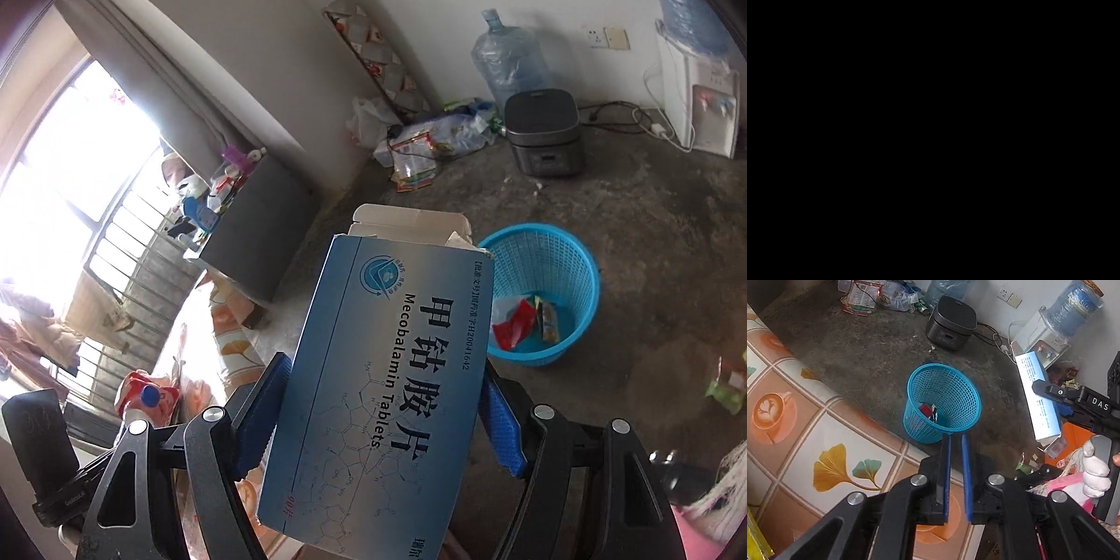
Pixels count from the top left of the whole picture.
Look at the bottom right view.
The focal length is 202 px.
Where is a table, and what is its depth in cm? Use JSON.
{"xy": [799, 434], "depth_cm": 16.2}
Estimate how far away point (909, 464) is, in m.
0.203
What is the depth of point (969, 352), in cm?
119.4
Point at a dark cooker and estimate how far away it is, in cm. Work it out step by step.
Location: (951, 325)
Endpoints: (931, 314), (971, 334)
Span in the image = √((971 − 931)² + (334 − 314)²) = 45 px
Physical span ≈ 23.2 cm
Depth = focal length × physical span / span in the image = 202 × 23.2 / 45 = 104.1 cm
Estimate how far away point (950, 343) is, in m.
1.049
